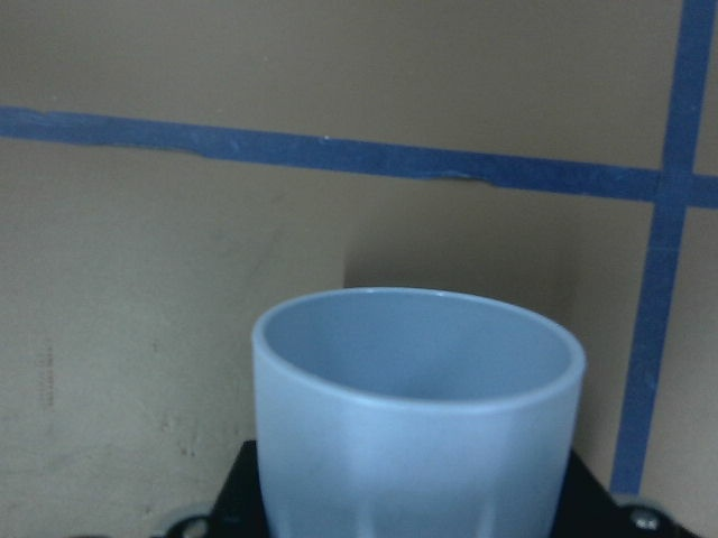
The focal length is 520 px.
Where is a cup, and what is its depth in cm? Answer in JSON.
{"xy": [417, 408], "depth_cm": 10.0}
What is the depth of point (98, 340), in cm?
17.0
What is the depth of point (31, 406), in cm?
17.3
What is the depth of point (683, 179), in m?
0.159
